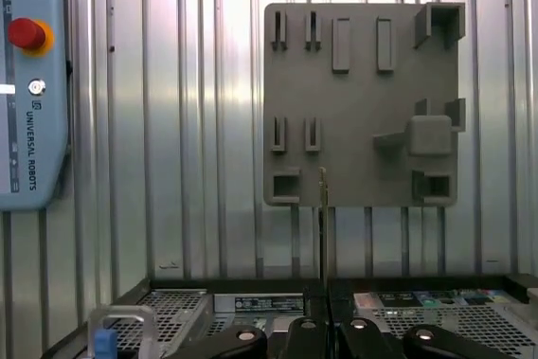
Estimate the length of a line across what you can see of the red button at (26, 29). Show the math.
Physical span: about 2.9 cm
Edge pixels: (26, 18), (26, 48)
Span in pixels = 48 - 18 = 30 px
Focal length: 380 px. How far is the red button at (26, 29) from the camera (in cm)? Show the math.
Distance from the camera = focal length * physical span / span in pixels = 380 * 2.9 / 30 = 36.7 cm
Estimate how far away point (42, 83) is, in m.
0.374
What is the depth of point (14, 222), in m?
0.407
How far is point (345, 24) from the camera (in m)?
0.391
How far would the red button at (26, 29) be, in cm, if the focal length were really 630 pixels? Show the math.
Distance from the camera = focal length * physical span / span in pixels = 630 * 2.9 / 30 = 60.9 cm
